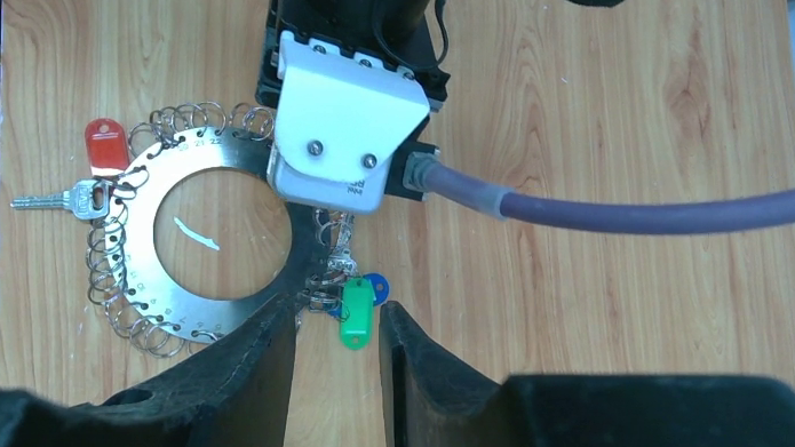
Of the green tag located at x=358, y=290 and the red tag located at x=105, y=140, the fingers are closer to the green tag.
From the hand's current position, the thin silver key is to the left.
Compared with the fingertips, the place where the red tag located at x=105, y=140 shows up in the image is higher.
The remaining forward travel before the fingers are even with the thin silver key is 4.9 in.
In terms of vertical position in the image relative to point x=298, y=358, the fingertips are further up.
